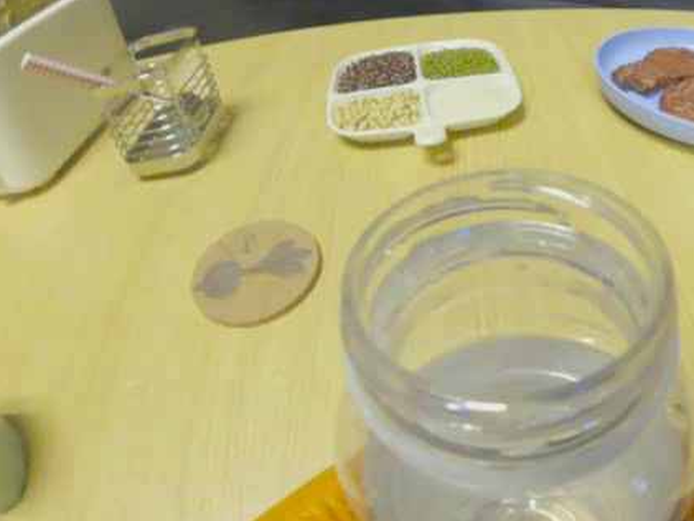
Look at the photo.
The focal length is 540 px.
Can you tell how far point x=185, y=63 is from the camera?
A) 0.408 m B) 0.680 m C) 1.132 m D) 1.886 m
A
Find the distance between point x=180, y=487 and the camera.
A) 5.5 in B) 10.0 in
B
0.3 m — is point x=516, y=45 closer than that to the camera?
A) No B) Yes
A
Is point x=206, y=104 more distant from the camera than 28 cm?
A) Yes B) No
A
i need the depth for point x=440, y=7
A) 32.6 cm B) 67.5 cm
B
